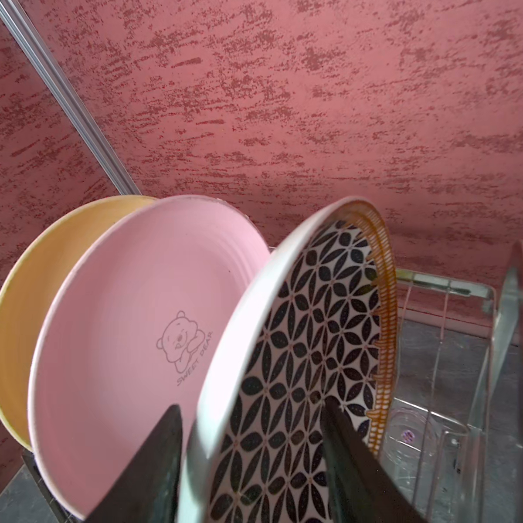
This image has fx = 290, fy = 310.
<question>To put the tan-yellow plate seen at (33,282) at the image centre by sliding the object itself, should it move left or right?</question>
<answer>right</answer>
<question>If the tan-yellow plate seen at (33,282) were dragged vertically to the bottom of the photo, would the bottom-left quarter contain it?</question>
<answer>yes</answer>
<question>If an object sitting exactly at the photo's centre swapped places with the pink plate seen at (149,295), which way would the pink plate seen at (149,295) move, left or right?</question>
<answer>right</answer>
